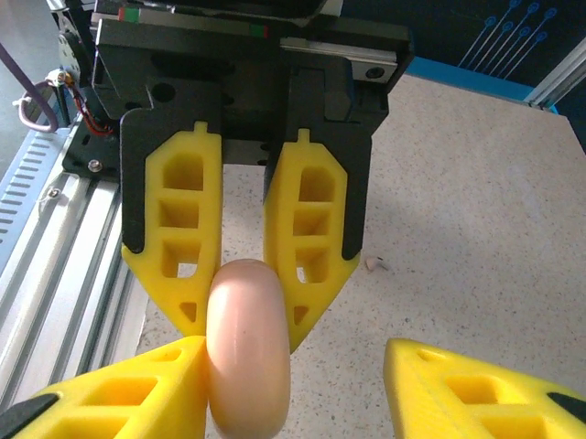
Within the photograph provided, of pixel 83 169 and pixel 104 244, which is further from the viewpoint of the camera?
pixel 83 169

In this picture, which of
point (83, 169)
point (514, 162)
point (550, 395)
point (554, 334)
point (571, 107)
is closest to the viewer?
point (550, 395)

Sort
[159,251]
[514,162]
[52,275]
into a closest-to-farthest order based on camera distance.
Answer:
[159,251] → [52,275] → [514,162]

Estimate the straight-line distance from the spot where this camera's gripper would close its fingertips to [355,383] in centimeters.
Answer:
30.0

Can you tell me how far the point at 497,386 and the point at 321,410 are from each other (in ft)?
1.009

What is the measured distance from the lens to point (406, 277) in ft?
1.428

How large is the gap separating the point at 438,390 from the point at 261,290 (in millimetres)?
44

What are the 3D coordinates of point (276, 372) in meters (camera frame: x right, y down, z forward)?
(-0.004, 0.034, 0.081)

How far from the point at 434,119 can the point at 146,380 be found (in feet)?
2.085

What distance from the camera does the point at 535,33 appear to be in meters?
0.667

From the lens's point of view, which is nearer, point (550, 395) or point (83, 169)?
point (550, 395)

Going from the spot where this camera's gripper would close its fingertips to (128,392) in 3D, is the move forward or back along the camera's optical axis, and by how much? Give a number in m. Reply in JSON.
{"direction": "back", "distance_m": 0.021}

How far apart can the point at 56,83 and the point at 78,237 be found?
170 mm

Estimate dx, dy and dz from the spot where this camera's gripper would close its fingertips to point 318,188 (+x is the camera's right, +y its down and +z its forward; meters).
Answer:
(0.006, -0.045, 0.015)

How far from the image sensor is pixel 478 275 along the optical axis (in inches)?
18.29

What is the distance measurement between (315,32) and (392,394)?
0.338ft

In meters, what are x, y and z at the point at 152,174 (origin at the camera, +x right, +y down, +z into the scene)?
(-0.037, -0.013, 0.094)

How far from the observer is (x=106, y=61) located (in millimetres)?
98

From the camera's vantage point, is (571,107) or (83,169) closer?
(83,169)

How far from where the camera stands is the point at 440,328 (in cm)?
41.2

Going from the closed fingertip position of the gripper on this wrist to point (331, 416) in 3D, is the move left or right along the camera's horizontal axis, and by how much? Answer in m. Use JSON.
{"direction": "right", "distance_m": 0.034}

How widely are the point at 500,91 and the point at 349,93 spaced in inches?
30.64

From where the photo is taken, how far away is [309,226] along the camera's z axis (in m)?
0.108

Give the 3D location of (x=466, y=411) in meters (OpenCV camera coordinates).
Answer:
(0.028, 0.030, 0.057)

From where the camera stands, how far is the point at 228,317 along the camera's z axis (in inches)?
3.30

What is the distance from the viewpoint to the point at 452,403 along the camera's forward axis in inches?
2.35

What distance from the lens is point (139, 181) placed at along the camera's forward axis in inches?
3.70
